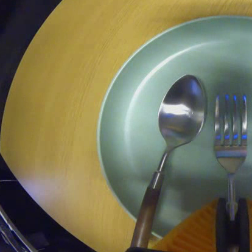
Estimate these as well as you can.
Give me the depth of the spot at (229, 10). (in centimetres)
Roughly 15.1 cm.

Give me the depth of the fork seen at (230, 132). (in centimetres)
Roughly 12.6 cm.

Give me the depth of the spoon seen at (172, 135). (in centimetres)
Roughly 15.4 cm.

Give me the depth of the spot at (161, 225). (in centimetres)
Roughly 14.6 cm.

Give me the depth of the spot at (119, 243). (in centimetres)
Roughly 19.3 cm.

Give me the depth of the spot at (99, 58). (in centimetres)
Roughly 23.7 cm.

